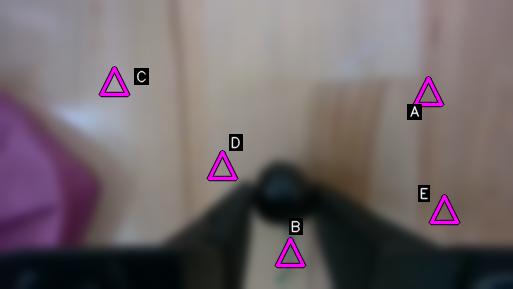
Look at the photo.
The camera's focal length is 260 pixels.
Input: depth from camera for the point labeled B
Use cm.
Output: 11.6
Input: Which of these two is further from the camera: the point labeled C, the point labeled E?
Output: point labeled C
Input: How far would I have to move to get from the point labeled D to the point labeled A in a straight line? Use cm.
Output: 9.2
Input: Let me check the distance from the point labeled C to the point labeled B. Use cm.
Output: 11.9
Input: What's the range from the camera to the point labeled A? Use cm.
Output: 10.3
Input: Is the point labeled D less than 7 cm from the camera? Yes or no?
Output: No.
